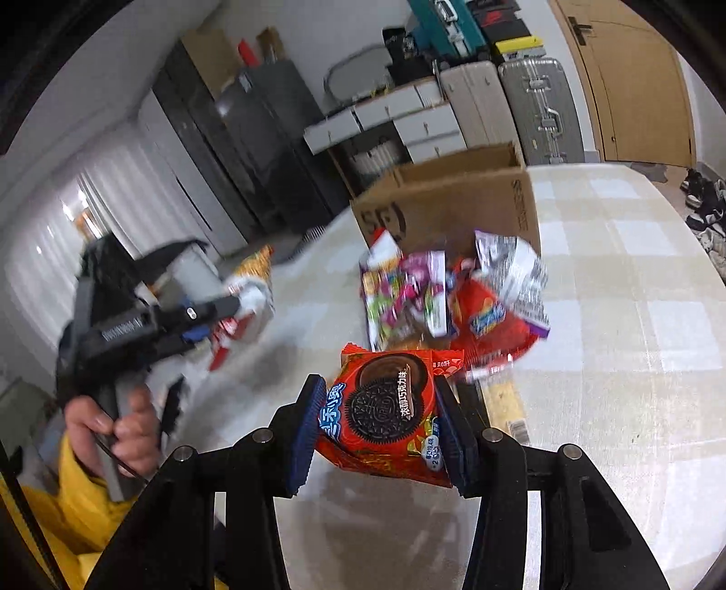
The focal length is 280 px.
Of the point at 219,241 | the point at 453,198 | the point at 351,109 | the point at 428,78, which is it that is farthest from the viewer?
the point at 219,241

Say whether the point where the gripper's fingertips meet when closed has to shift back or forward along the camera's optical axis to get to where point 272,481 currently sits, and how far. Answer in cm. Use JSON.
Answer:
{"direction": "back", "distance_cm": 6.6}

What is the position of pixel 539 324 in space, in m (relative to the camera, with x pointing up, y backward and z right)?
(-0.008, -0.213, 0.143)

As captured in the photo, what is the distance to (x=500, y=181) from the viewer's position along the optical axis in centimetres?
23.0

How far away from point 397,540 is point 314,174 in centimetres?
227.9

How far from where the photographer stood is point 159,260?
4.866ft

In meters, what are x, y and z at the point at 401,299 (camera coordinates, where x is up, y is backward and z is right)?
(0.012, -0.215, 0.021)

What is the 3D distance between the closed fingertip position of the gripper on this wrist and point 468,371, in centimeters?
10.9

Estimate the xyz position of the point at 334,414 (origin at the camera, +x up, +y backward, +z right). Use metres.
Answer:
(-0.040, -0.107, -0.016)

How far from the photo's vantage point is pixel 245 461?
0.211 feet

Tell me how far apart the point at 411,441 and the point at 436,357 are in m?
0.046

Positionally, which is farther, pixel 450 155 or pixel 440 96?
pixel 440 96

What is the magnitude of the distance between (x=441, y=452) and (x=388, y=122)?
193.7 cm

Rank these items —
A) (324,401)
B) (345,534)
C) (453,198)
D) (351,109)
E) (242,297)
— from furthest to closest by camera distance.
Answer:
1. (351,109)
2. (453,198)
3. (242,297)
4. (345,534)
5. (324,401)

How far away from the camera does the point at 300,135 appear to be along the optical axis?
182.6 centimetres

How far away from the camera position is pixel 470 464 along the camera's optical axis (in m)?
0.069

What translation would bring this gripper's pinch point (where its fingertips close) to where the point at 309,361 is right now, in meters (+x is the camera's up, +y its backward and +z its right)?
(-0.020, -0.199, -0.080)

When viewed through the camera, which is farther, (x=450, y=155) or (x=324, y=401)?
(x=450, y=155)

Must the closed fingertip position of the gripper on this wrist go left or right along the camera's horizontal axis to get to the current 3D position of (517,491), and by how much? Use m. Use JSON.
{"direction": "right", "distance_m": 0.035}

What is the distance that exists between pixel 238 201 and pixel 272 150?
979 mm

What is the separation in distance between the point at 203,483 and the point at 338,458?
5.8cm

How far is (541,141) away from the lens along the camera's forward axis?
110.0 centimetres

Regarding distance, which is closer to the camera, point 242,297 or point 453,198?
point 242,297

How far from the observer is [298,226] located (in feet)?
8.195

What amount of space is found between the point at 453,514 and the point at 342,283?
1.153ft

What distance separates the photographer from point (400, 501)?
17.0 centimetres

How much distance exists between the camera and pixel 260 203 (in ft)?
8.230
